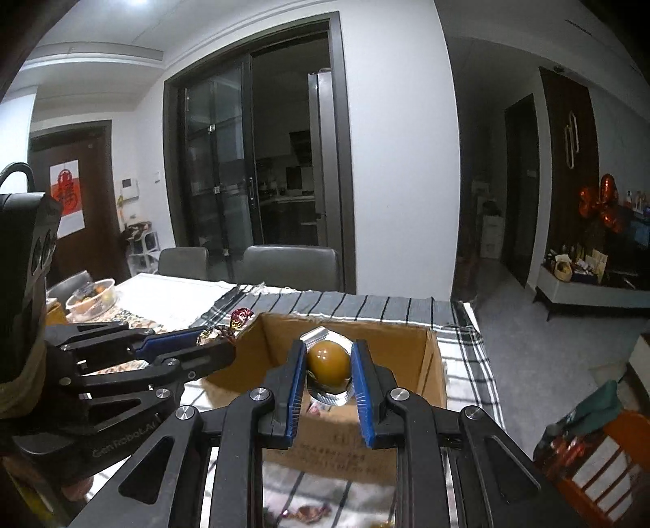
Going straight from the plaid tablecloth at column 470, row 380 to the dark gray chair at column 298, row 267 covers 59.7 centimetres.
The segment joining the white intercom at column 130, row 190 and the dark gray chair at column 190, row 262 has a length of 176.5 centimetres.
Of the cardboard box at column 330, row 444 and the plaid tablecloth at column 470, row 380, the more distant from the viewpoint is the plaid tablecloth.
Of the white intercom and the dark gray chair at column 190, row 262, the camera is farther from the white intercom.
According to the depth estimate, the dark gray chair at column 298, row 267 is 80.1 centimetres from the camera.
